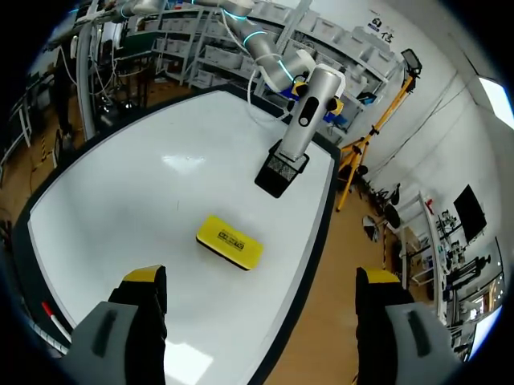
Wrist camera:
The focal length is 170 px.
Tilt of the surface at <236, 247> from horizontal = 1 degree
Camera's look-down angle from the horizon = 48 degrees
